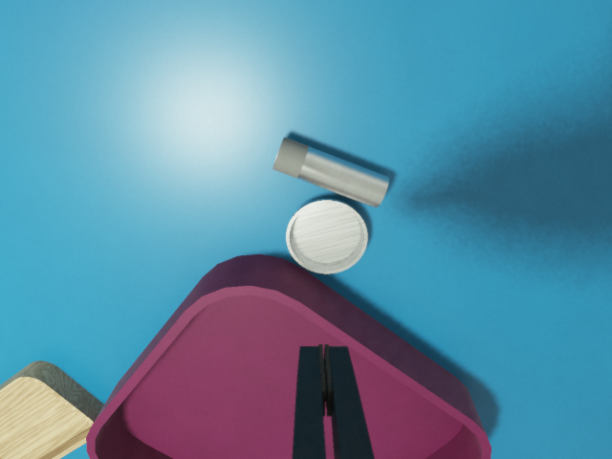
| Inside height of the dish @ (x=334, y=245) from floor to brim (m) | 0.008m |
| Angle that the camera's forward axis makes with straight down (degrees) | 25 degrees |
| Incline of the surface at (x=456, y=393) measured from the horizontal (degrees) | 90 degrees |
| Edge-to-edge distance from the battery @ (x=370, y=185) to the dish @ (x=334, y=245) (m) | 0.005m |
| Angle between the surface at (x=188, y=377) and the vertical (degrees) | 90 degrees |
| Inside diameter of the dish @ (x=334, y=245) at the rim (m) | 0.050m |
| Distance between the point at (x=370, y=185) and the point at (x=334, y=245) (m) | 0.056m |
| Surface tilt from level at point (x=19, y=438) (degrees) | 0 degrees |
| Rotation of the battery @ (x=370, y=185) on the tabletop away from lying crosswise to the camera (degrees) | 21 degrees |
